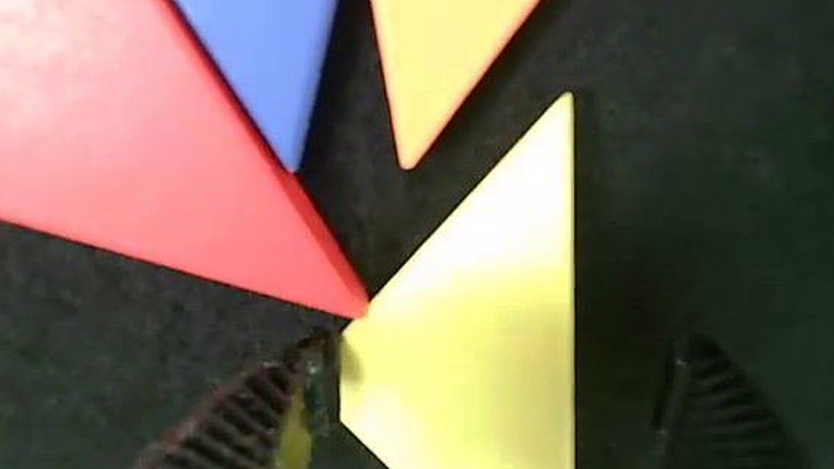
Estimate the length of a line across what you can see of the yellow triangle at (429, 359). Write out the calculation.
Actual size ≈ 4.3 cm
Opposite edges: (344, 359), (573, 359)
Size in the image = 573 - 344 = 229 px
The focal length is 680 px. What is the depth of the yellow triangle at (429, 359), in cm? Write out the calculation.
Depth = focal length × actual size / size in the image = 680 × 4.3 / 229 = 12.8 cm
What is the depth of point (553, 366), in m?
0.128
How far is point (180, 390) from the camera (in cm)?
13.4
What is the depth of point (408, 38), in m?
0.098
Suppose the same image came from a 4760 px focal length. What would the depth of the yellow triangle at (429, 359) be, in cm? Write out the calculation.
Depth = focal length × actual size / size in the image = 4760 × 4.3 / 229 = 89.4 cm
